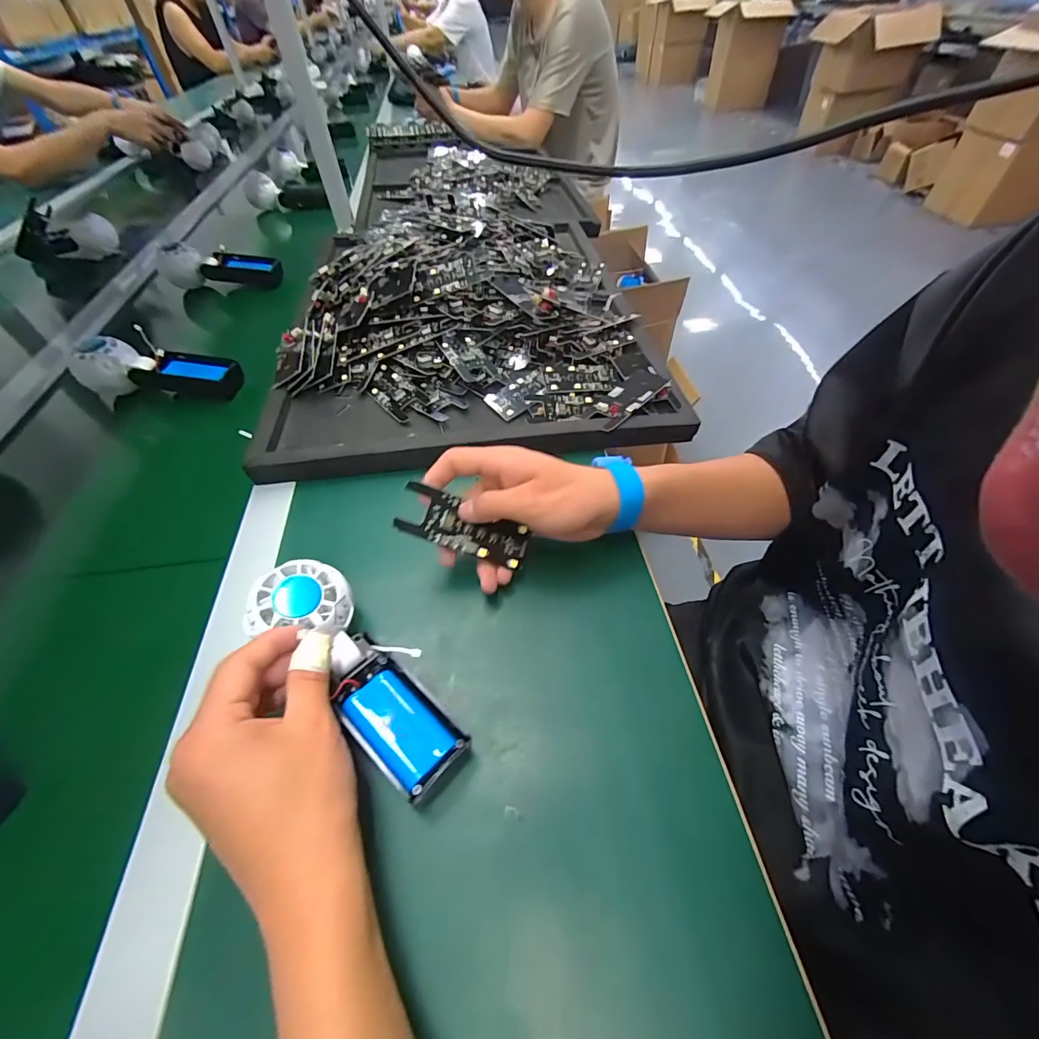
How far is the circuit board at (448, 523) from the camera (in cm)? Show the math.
Edge pixels: (394, 518), (519, 568)
Real span ≈ 10.0 cm
Span in the image = √((519 − 394)² + (568 − 518)²) = 135 px
Focal length ≈ 440 px
Distance from the camera = focal length × real span ÷ span in the image = 440 × 10.0 ÷ 135 = 32.6 cm
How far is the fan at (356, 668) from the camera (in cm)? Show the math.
Edge pixels: (263, 575), (450, 772)
Real span ≈ 16.7 cm
Span in the image = √((450 − 263)² + (772 − 575)²) = 272 px
Distance from the camera = focal length × real span ÷ span in the image = 440 × 16.7 ÷ 272 = 27.0 cm
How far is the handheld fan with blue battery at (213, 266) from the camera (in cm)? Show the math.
Edge pixels: (158, 261), (282, 281)
Real span ≈ 19.4 cm
Span in the image = √((282 − 158)² + (281 − 261)²) = 126 px
Distance from the camera = focal length × real span ÷ span in the image = 440 × 19.4 ÷ 126 = 67.7 cm
